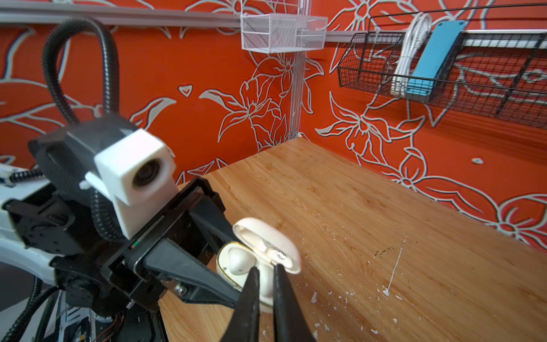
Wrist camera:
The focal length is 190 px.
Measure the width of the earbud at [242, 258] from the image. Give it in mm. Around 18 mm.
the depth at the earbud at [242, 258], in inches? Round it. Around 5 in.
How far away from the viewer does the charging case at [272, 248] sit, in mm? Around 131 mm.
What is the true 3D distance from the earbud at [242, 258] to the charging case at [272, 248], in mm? Around 21 mm.
